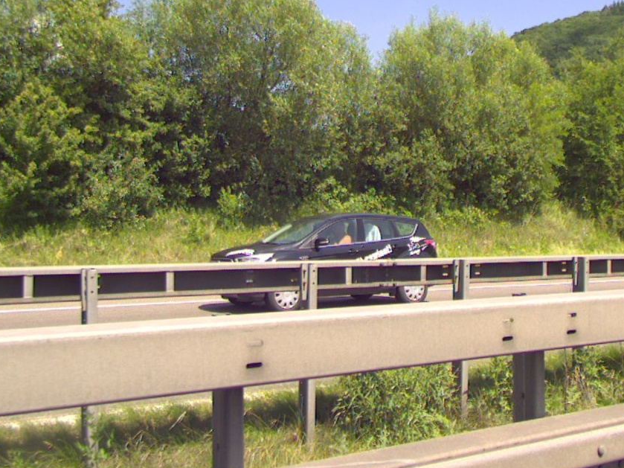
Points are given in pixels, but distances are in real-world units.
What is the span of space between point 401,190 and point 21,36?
693 inches

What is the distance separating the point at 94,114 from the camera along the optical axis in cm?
2556

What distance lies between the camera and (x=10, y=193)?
22.4 metres

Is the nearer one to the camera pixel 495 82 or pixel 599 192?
pixel 495 82

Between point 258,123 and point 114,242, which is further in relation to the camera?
point 258,123

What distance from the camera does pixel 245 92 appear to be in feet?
93.9

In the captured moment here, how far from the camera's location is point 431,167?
33.9m

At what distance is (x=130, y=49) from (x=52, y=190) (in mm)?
5895

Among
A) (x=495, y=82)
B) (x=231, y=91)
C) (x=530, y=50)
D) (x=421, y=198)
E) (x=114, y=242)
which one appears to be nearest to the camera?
(x=114, y=242)

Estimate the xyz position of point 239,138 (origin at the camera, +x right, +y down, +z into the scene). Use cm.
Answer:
(-277, -349, 2775)

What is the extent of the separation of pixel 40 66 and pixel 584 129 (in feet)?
103

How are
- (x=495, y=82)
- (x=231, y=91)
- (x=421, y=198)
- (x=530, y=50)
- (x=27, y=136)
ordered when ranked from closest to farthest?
(x=27, y=136) < (x=231, y=91) < (x=421, y=198) < (x=495, y=82) < (x=530, y=50)

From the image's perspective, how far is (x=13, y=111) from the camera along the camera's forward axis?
73.7ft

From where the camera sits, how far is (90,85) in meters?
25.3

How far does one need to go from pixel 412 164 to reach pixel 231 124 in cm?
911

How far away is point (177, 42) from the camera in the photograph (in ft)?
91.7

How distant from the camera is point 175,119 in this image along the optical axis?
2637cm

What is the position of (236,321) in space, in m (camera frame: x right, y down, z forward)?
(-1.07, 1.19, 10.47)

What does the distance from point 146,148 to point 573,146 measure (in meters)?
24.7

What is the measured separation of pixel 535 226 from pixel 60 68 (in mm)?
22604

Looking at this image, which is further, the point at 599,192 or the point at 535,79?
the point at 599,192

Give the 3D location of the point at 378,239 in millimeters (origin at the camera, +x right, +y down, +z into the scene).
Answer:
(1192, 100, 13289)

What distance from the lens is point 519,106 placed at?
36.2 m
